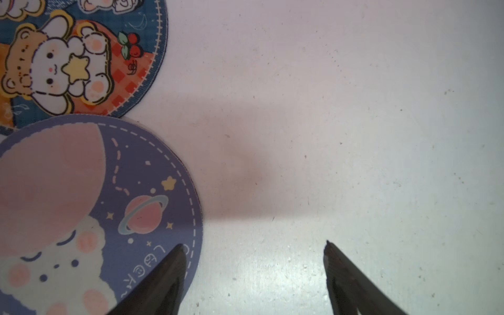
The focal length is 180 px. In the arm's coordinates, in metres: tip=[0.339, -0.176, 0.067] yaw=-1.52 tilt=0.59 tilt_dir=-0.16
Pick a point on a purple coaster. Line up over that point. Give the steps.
Purple coaster: pixel (100, 207)
Spot straight below the gripper: (243, 225)
Error right in the picture ≈ -0.113 m
Error up in the picture ≈ 0.017 m
Picture right, in the arm's axes = (cos(yaw), sin(yaw)) = (cos(-1.52), sin(-1.52)) = (0.051, -0.999)
Picture up, in the arm's axes = (-sin(yaw), cos(yaw)) = (0.999, 0.051)
Move = error right · picture right + error up · picture up = -0.113 · (0.051, -0.999) + 0.017 · (0.999, 0.051) = (0.011, 0.114) m
New position = tip + move = (0.339, -0.176) + (0.011, 0.114) = (0.350, -0.062) m
Length of the move = √(0.011² + 0.114²) = 0.115 m
Lined up before the move (within 0.02 m)? 0.115 ≥ 0.02, so no
